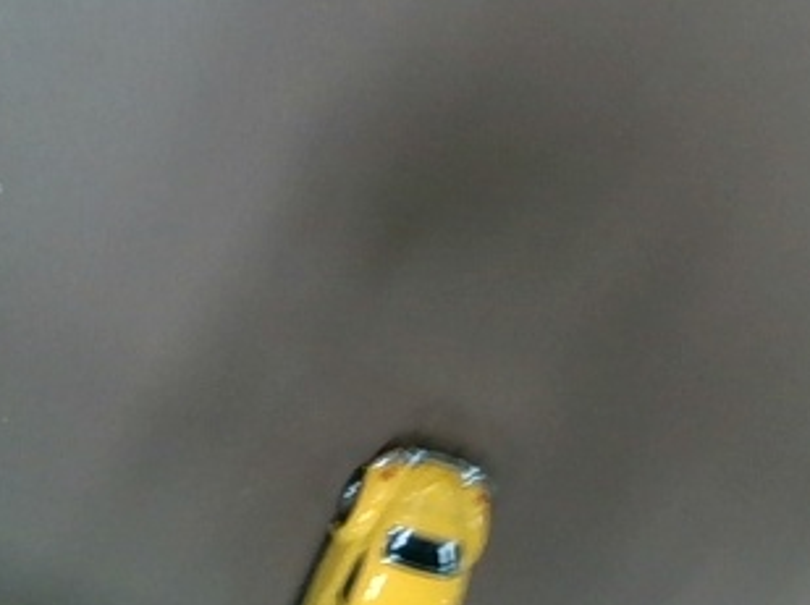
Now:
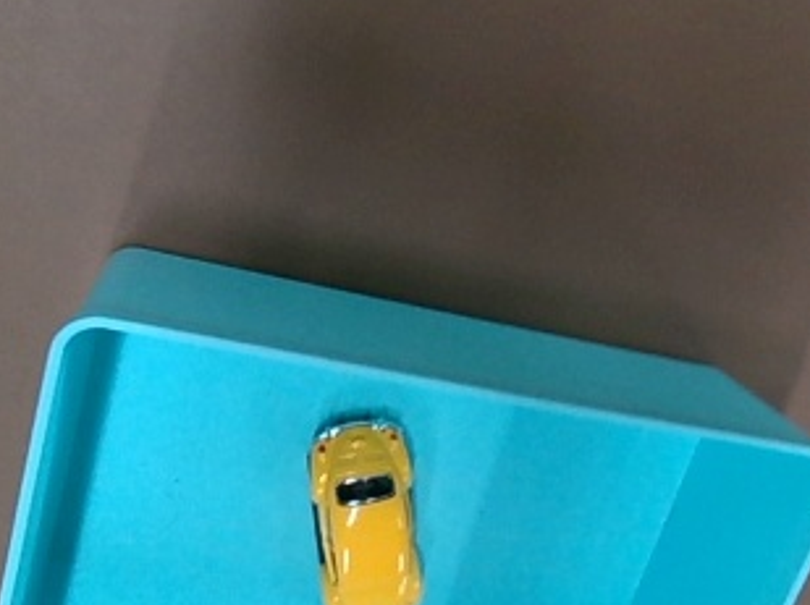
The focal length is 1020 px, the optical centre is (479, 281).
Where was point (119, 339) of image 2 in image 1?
out of view
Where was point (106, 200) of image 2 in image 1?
out of view
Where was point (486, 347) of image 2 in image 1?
out of view
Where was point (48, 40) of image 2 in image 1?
out of view
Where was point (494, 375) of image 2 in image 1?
out of view
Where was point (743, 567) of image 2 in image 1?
out of view
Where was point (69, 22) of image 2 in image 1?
out of view
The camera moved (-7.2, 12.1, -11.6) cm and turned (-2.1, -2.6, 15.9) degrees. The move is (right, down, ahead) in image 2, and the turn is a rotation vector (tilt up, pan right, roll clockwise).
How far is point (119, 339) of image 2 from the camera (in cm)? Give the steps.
In image 1: out of view, so can't triangulate
Depth by eye ≈ 43.2 cm
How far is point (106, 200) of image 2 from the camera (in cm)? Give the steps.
In image 1: out of view, so can't triangulate
Depth by eye ≈ 41.0 cm
